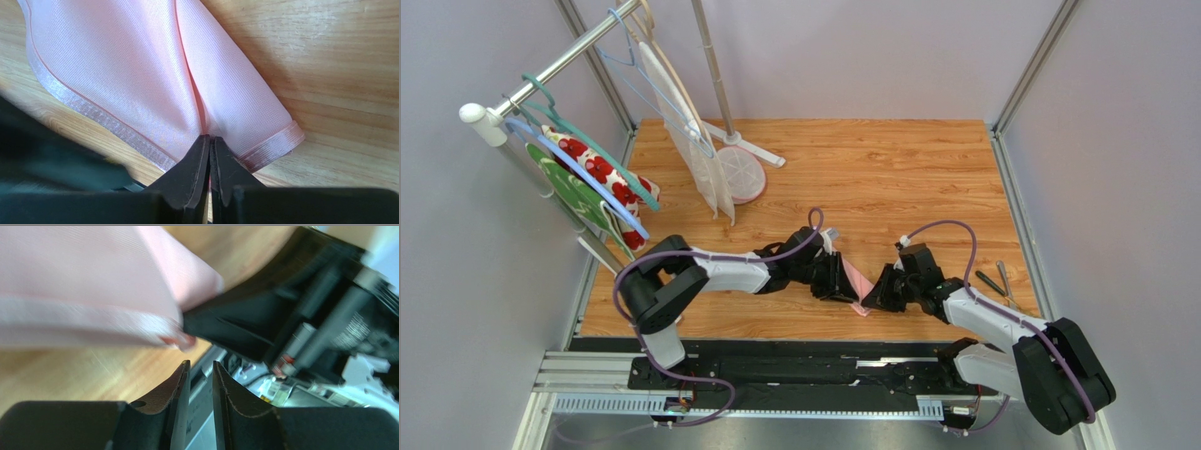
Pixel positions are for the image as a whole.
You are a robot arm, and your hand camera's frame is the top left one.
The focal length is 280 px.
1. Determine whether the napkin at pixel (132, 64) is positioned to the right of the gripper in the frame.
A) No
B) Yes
A) No
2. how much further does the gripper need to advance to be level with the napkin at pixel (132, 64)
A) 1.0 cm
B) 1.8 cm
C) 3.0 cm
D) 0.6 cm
C) 3.0 cm
